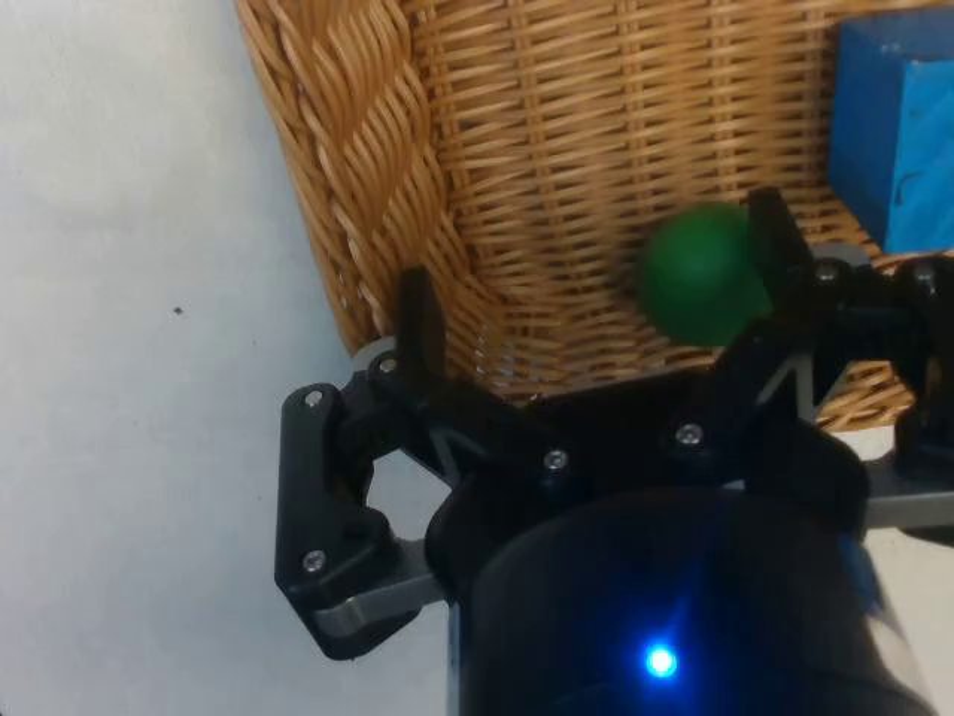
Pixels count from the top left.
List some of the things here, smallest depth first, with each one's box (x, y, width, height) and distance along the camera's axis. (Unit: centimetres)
1. blue box: [829, 7, 125, 245], 22.4 cm
2. green ball: [639, 203, 133, 143], 25.6 cm
3. wicker basket: [238, 0, 688, 430], 27.3 cm

